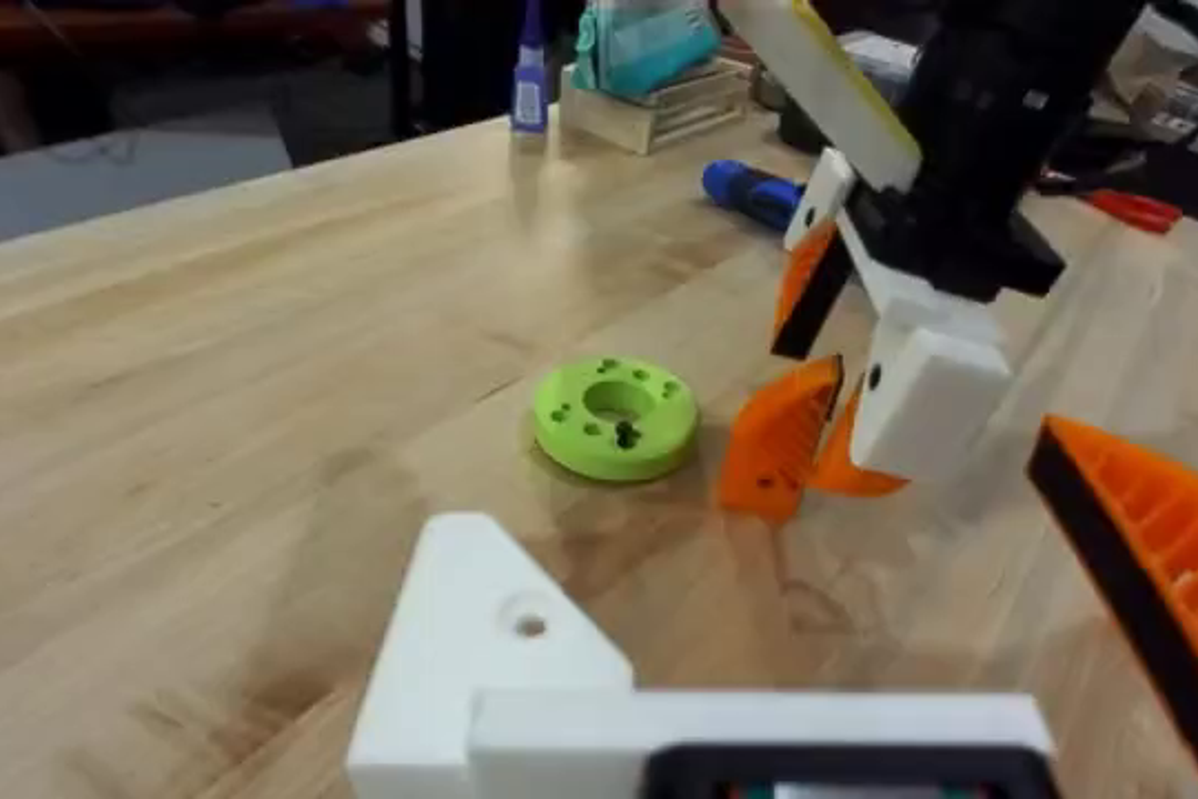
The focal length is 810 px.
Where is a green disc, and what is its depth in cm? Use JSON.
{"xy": [615, 447], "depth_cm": 40.0}
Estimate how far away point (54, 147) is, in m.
1.29
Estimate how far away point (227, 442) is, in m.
0.39
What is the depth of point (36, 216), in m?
1.18
